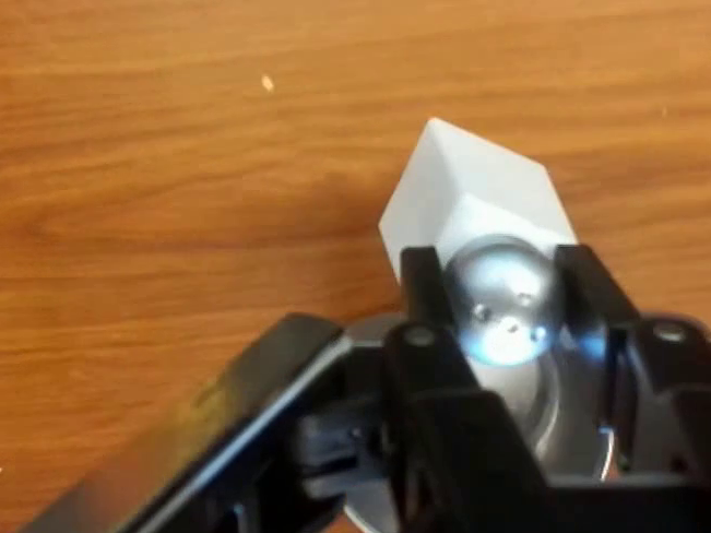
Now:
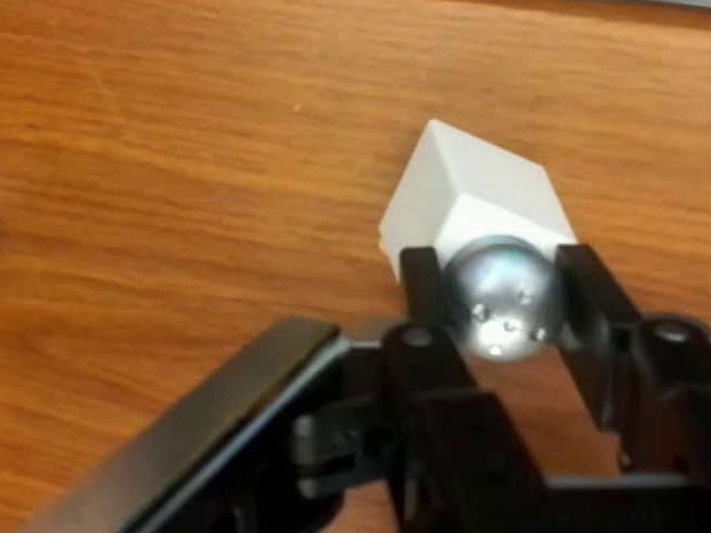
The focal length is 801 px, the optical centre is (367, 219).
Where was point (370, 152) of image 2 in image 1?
[241, 21]
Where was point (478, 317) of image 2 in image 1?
moved
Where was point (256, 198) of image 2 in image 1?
[170, 76]
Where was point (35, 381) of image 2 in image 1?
[48, 256]
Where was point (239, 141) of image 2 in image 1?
[146, 38]
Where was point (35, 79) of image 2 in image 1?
out of view
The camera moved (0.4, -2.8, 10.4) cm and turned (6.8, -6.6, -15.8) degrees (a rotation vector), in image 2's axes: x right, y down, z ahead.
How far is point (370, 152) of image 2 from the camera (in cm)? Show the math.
In image 1: (241, 21)
Lens distortion: small
With the camera's turn undone = (241, 21) rotated by (-6.8, 6.6, 15.8) degrees = (379, 106)
Shift in y = 106 − 152 = -46 px
Pixels from centre = 106 − 219 = -113 px
Depth = (focal length × move down − pixels from centre × move ahead) ÷ shift = (801 × (-2.8) − (-113) × 10.4) ÷ (-46) = (-2242.8 − (-1175.2)) ÷ (-46) = -1067.6 ÷ (-46) = 23.2 cm
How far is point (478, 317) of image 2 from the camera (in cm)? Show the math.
In image 1: it moved, so can't triangulate
Depth by eye ≈ 15.1 cm
